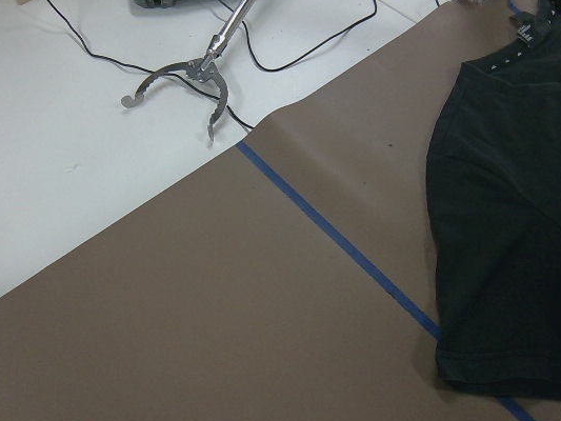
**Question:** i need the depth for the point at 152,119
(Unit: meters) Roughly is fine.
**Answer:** 0.72

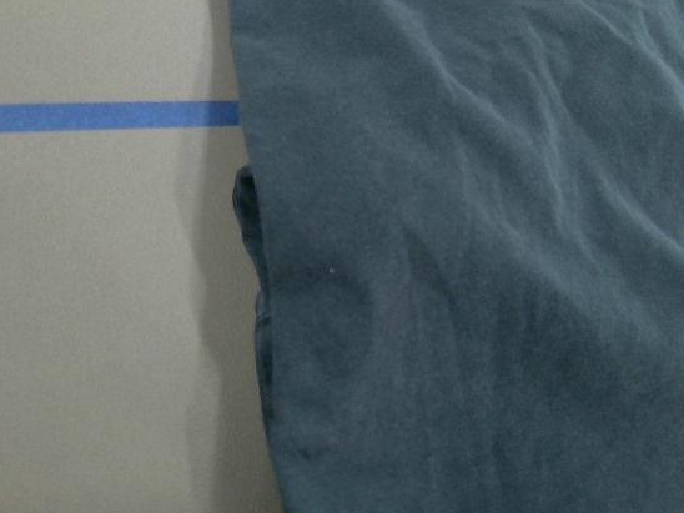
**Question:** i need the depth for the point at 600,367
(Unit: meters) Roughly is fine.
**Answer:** 0.19

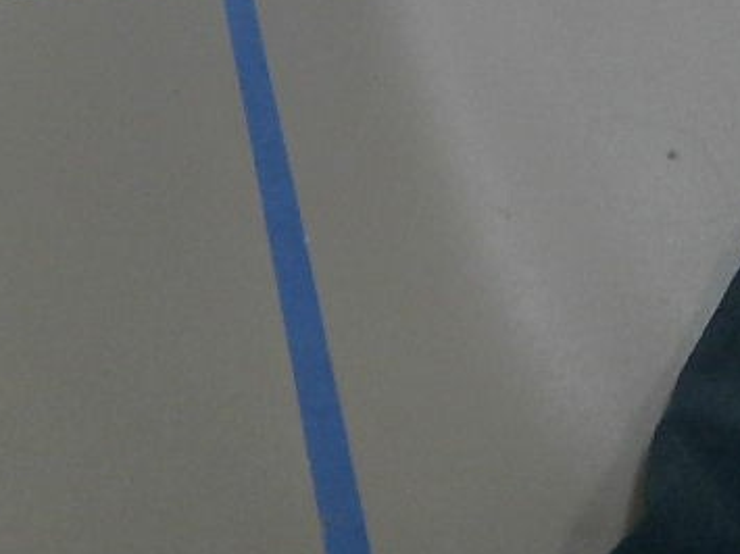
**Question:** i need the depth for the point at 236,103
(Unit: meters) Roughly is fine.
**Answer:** 0.31

